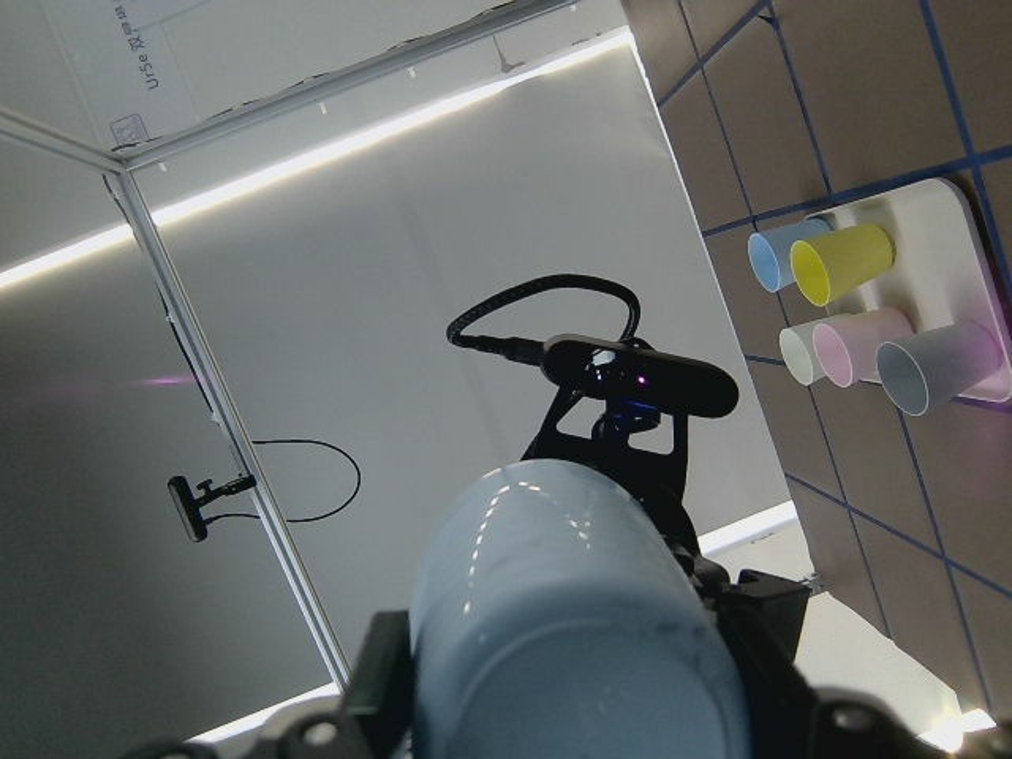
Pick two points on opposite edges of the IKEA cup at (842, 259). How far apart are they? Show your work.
Actual size ≈ 6.4 cm
Opposite edges: (828, 233), (857, 285)
Size in the image = √((857 − 828)² + (285 − 233)²) = 60 px
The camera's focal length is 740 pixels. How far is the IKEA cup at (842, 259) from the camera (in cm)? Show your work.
Distance = focal length × actual size / size in the image = 740 × 6.4 / 60 = 78.9 cm
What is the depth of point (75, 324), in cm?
234.9
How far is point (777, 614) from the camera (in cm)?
23.0
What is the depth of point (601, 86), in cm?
234.4
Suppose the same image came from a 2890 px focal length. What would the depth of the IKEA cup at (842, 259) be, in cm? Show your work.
Distance = focal length × actual size / size in the image = 2890 × 6.4 / 60 = 308.3 cm
